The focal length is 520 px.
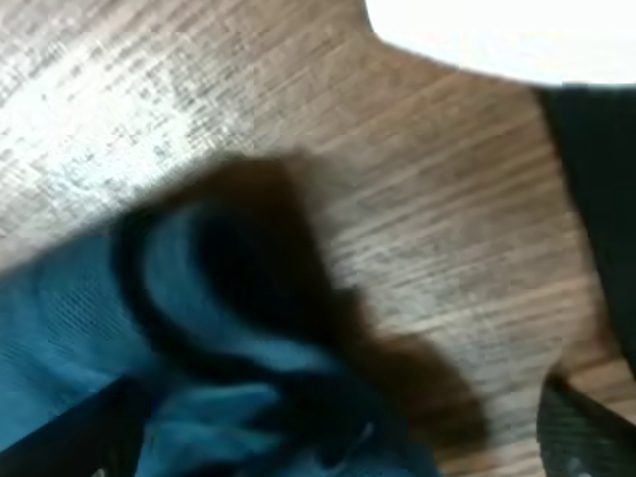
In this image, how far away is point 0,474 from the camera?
0.210 ft

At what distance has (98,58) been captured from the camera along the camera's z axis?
0.09 metres

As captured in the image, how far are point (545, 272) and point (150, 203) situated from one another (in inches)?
2.76

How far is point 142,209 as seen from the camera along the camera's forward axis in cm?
9.9

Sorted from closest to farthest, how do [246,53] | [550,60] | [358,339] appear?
[550,60] < [246,53] < [358,339]

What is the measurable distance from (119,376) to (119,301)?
0.058 ft

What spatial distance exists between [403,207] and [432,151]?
0.035 feet

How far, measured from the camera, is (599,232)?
0.07 m

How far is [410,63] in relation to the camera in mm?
73

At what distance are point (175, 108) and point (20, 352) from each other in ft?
0.19

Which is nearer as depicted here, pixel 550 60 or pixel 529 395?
pixel 550 60

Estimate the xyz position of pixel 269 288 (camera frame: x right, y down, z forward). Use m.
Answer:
(-0.008, 0.009, 0.092)

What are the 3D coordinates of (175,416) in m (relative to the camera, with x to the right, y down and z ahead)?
(-0.027, 0.034, 0.103)

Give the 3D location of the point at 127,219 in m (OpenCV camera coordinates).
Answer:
(-0.036, -0.004, 0.101)

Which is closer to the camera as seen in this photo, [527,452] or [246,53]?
[246,53]

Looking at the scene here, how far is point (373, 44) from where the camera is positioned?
0.239 ft

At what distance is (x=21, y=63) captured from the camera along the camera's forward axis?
3.58 inches

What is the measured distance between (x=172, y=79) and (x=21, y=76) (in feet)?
0.10

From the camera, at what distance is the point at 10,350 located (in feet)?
0.35

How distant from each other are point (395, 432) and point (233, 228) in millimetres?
46

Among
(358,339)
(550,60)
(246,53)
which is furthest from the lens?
(358,339)

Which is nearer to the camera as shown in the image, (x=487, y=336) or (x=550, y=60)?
(x=550, y=60)

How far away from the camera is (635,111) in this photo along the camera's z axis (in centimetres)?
6.4
